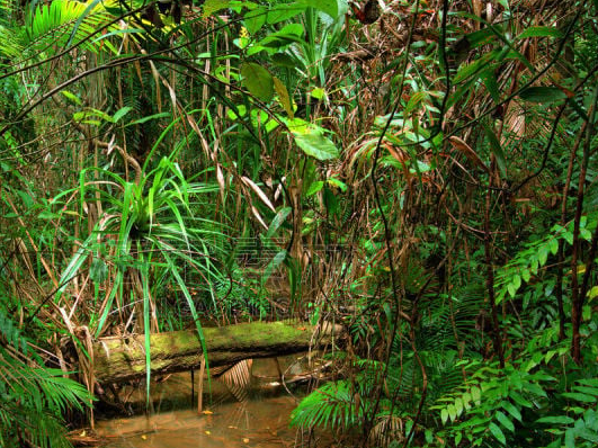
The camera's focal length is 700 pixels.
**Question:** nearer the camera? the surface at (x=493, y=399) or the fallen log at (x=216, y=340)
**Answer:** The surface at (x=493, y=399).

**Question:** In this picture, how far from the camera is the surface at (x=232, y=356)?
**Answer:** 471 centimeters.

**Question:** Give me the direct distance from the fallen log at (x=216, y=340) to the surface at (x=110, y=409).
**Answer:** 83 centimeters.

**Question:** From the camera, how far is the surface at (x=132, y=217)?
**Answer:** 415 centimeters.

**Question:** Quick one: depth of the surface at (x=110, y=409)?
**Answer:** 450 centimeters.

